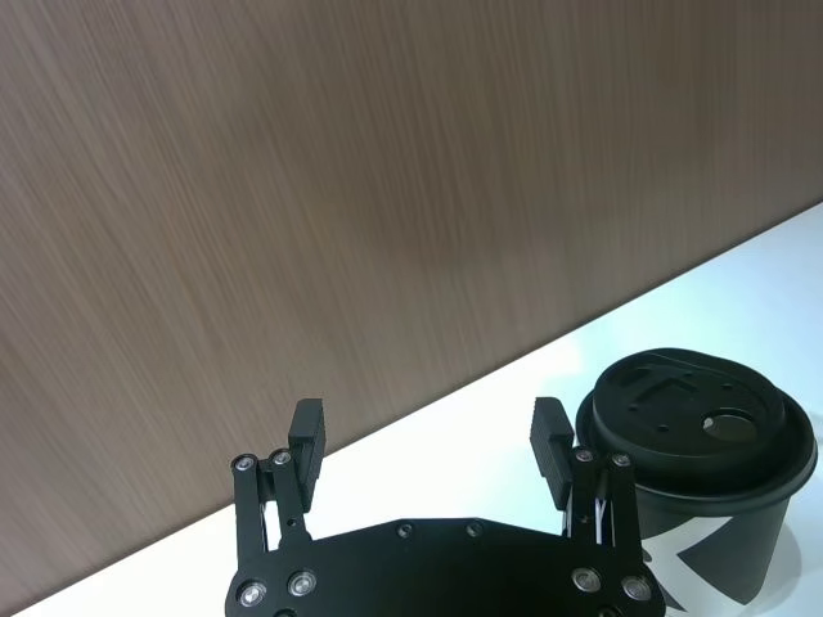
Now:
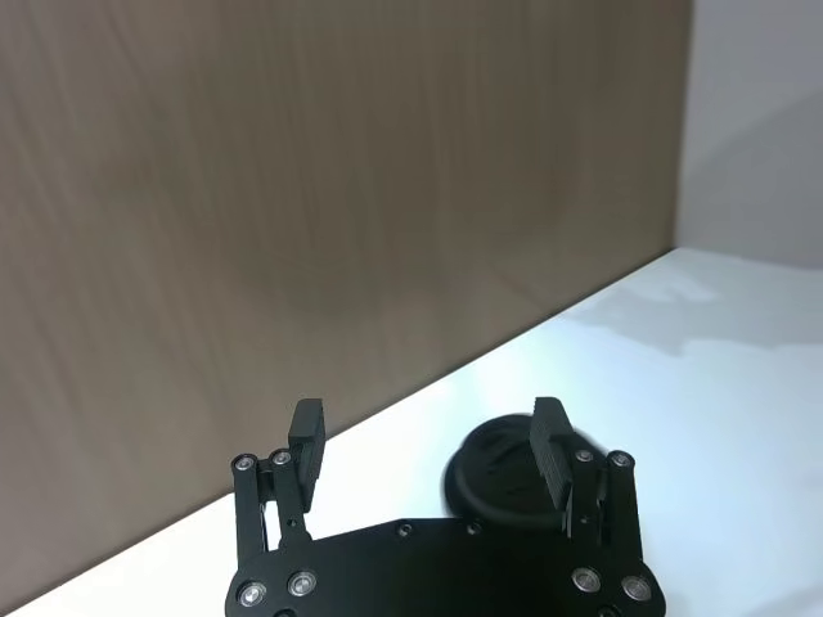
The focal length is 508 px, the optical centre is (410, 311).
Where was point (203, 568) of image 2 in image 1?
[335, 507]
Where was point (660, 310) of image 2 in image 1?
out of view
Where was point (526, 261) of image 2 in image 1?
[670, 200]
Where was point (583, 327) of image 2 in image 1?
[742, 272]
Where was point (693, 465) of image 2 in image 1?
out of view
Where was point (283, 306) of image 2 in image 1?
[403, 253]
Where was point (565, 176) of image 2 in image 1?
[718, 96]
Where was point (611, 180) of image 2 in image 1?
[780, 97]
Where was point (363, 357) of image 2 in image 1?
[487, 307]
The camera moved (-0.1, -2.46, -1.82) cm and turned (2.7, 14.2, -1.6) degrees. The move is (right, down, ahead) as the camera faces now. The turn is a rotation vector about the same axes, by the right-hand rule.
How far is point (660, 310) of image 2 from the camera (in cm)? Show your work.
In image 1: out of view, so can't triangulate
Depth: about 60.1 cm
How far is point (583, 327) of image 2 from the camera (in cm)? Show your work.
In image 1: (742, 272)
Lens distortion: small
With the camera's turn undone = (742, 272) rotated by (-2.7, -14.2, 1.6) degrees = (585, 306)
Shift in y = 306 - 327 = -21 px
Pixels from centre = 306 - 311 = -5 px
Depth = (focal length * move down - pixels from centre * move ahead) / shift = (508 * (-2.46) - (-5) * (-1.82)) / (-21) = (-1249.68 - 9.1) / (-21) = -1258.78 / (-21) = 59.9 cm
